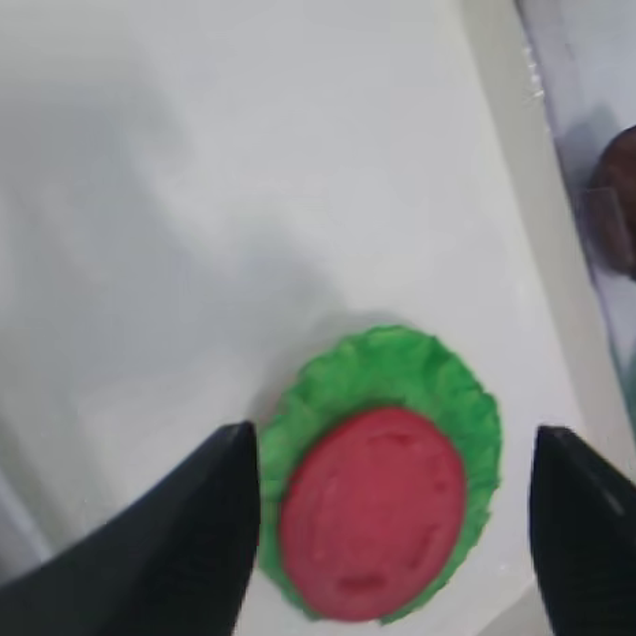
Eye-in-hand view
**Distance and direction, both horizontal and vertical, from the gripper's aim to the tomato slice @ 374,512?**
left 0.3 inches, down 3.9 inches

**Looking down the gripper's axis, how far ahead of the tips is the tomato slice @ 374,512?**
4.1 inches

